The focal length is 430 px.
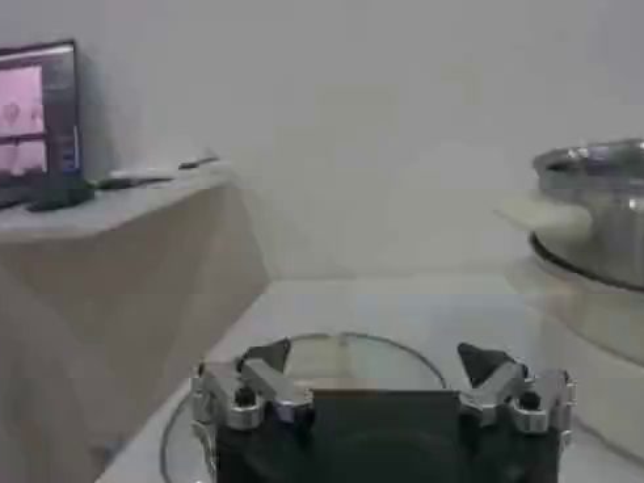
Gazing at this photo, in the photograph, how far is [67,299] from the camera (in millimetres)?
977

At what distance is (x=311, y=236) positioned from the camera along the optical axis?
802mm

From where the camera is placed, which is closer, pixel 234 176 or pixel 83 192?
pixel 83 192

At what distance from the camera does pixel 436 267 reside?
74.9 cm

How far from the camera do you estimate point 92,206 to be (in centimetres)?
58.4

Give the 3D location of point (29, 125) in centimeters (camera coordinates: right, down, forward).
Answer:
(-53.8, -21.5, 83.6)

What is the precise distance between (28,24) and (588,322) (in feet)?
3.34

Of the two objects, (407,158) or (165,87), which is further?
(165,87)

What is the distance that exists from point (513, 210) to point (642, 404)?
16.7 cm

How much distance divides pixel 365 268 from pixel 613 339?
505 millimetres

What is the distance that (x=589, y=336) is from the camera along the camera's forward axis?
32.1 cm

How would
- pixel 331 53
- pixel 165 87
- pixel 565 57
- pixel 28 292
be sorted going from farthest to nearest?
pixel 28 292 > pixel 165 87 > pixel 331 53 > pixel 565 57

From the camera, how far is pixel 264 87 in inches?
29.56

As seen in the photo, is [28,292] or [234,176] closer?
[234,176]

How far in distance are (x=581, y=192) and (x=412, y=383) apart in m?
0.27

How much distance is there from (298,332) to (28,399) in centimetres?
84.9

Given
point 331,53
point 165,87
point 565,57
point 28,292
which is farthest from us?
point 28,292

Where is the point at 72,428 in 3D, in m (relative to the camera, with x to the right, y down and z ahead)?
(-0.592, 0.446, 1.072)

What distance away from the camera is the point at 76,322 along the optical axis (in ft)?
3.23

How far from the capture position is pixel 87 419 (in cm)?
105.1

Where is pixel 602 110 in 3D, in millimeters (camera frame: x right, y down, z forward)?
(418, -194, 611)

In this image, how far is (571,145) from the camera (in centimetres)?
63.9

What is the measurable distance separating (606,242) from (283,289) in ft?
1.88
